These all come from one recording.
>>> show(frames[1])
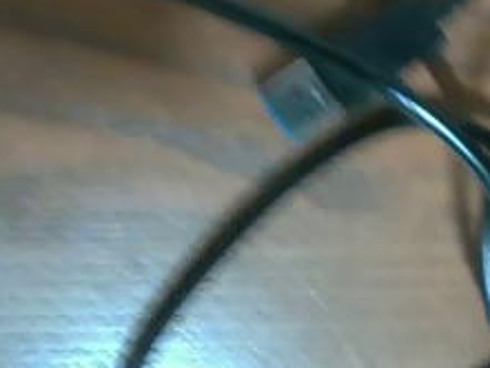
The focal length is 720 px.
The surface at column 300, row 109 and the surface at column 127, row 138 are 4 centimeters apart.
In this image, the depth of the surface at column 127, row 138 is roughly 15 centimeters.
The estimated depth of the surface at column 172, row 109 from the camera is 15 centimeters.
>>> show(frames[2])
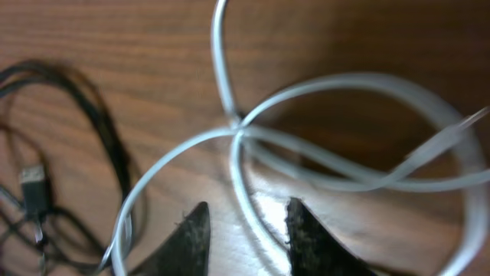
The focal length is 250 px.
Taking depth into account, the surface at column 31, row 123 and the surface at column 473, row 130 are 24 centimeters apart.
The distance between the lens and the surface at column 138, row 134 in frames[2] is 14 centimeters.
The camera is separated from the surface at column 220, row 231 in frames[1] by 16 centimeters.
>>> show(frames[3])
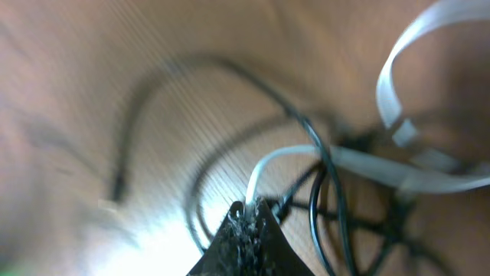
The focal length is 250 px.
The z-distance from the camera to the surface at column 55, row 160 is 22 centimeters.
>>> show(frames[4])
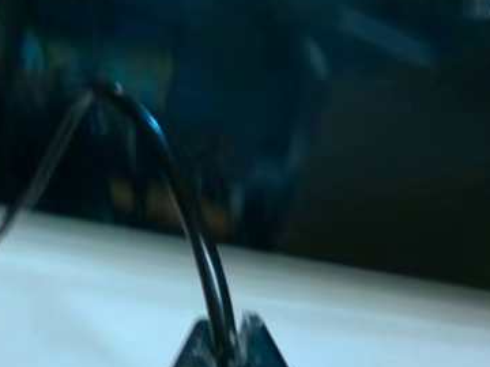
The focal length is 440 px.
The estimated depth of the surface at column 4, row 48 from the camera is 44 centimeters.
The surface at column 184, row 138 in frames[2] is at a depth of 13 centimeters.
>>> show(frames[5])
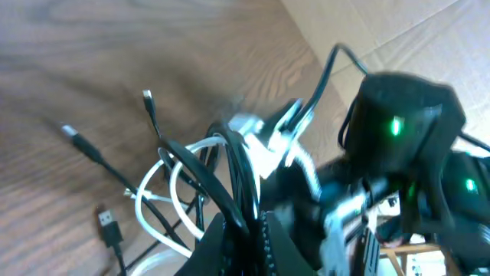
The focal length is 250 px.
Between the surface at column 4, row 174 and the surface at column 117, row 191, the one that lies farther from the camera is the surface at column 117, row 191.
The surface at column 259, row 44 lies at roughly 59 centimeters from the camera.
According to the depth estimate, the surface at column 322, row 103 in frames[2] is 10 centimeters from the camera.
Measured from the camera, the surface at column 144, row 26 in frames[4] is 44 centimeters away.
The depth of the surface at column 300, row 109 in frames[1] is 15 centimeters.
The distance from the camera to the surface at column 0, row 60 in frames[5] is 24 centimeters.
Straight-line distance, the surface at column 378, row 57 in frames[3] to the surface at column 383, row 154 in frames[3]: 6 centimeters.
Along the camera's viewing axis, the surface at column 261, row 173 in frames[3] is 17 centimeters out.
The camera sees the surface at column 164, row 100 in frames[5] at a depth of 35 centimeters.
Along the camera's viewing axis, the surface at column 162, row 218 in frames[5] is 29 centimeters out.
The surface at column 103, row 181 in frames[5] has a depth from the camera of 26 centimeters.
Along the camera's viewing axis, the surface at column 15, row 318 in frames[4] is 36 centimeters out.
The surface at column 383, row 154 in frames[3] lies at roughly 15 centimeters from the camera.
